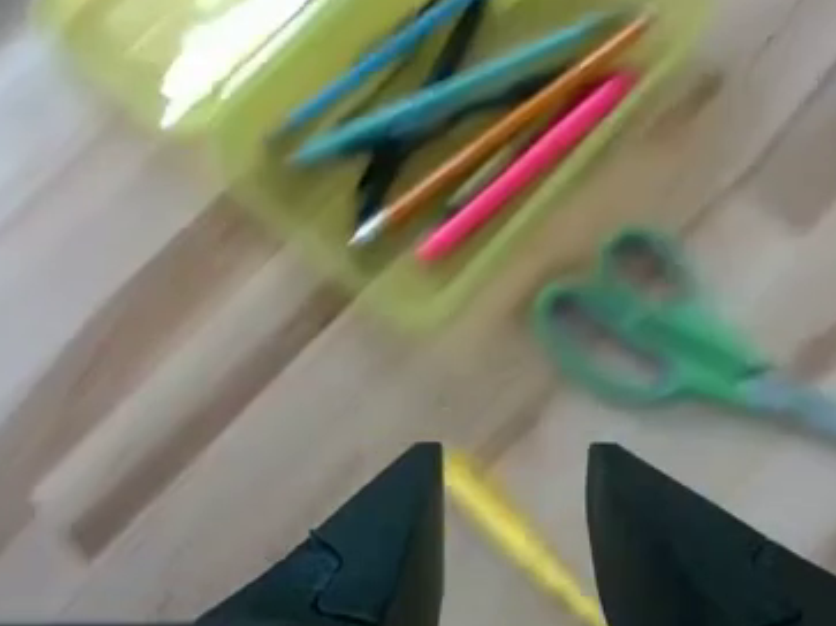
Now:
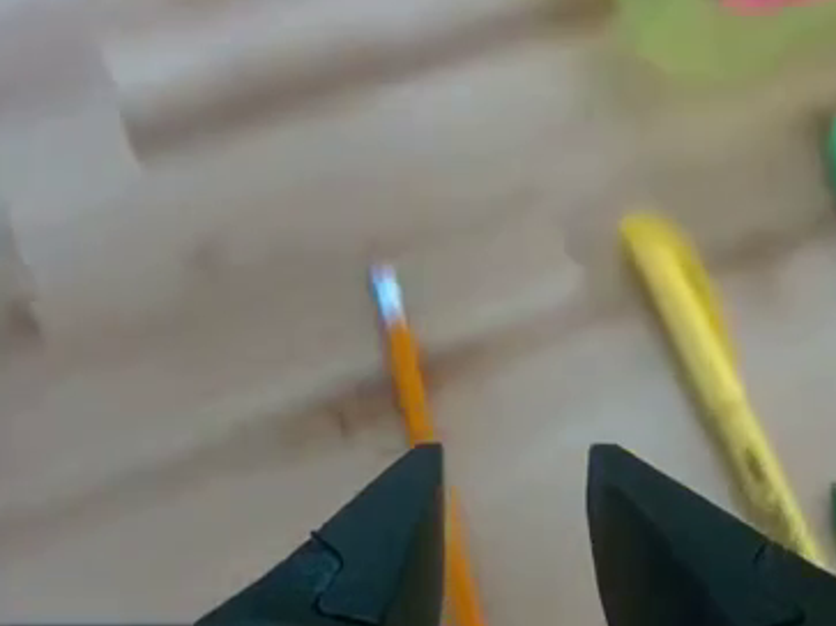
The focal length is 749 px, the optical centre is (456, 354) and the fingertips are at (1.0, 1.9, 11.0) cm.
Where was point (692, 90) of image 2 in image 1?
[430, 330]
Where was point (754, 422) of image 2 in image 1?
[549, 569]
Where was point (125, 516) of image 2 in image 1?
out of view
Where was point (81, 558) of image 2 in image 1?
out of view
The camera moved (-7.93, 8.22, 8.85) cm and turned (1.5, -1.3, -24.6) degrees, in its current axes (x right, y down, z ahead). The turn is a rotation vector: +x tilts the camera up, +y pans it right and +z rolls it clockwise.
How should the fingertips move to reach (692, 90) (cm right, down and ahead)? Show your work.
In image 1: (430, 330)
Lens distortion: small
With the camera's turn undone = (430, 330) rotated by (-1.5, 1.3, 24.6) degrees = (455, 344)
Shift in y = 344 − 90 = 254 px
Pixels from centre = 344 − 354 = -10 px
Depth = (focal length × move down − pixels from centre × move ahead) ÷ shift = (749 × 8.22 − (-10) × 8.85) ÷ 254 = (6156.78 − (-88.5)) ÷ 254 = 6245.28 ÷ 254 = 24.6 cm
Right of the camera = (x − centre x) × depth ÷ focal length = (692 − 456) × 24.6 ÷ 749 = 7.8 cm
Down from the camera = (y − centre y) × depth ÷ focal length = (90 − 354) × 24.6 ÷ 749 = -8.7 cm
Offset = (right, down, depth) − fingertips = (7.8, -8.7, 24.6) − (1.0, 1.9, 11.0) = (6.8, -10.6, 13.6) cm
Would the fingertips close on that exact spot? no
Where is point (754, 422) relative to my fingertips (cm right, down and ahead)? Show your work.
In image 1: (549, 569)
Lens distortion: small
With the camera's turn undone = (549, 569) rotated by (-1.5, 1.3, 24.6) degrees = (463, 613)
Shift in x = 463 − 754 = -291 px
Pixels from centre = 463 − 456 = 7 px
Depth = (focal length × move right − pixels from centre × move ahead) ÷ shift = (749 × (-7.93) − 7 × 8.85) ÷ (-291) = (-5939.57 − 61.95) ÷ (-291) = -6001.52 ÷ (-291) = 20.6 cm
Right of the camera = (x − centre x) × depth ÷ focal length = (754 − 456) × 20.6 ÷ 749 = 8.2 cm
Down from the camera = (y − centre y) × depth ÷ focal length = (422 − 354) × 20.6 ÷ 749 = 1.9 cm
Offset = (right, down, depth) − fingertips = (8.2, 1.9, 20.6) − (1.0, 1.9, 11.0) = (7.2, 0.0, 9.6) cm
Would the fingertips close on that exact spot? no
